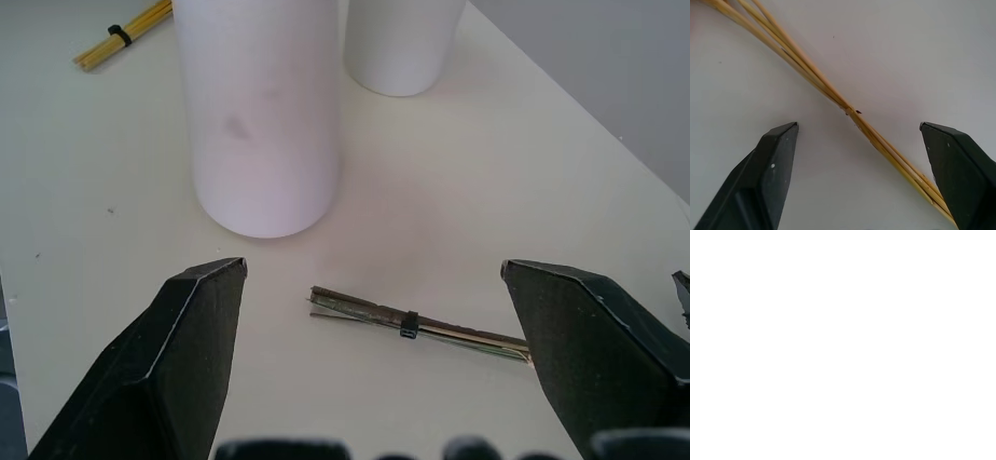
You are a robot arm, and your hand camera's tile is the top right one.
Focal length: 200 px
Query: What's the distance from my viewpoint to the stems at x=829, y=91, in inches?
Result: around 4.1 inches
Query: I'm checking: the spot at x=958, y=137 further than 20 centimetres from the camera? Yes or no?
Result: no
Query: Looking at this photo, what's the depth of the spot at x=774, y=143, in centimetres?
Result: around 7.3 centimetres
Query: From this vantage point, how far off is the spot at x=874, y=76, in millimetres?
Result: around 110 millimetres
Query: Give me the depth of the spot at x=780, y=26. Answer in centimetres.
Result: around 10.0 centimetres
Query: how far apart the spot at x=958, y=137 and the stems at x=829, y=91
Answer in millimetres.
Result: around 62 millimetres
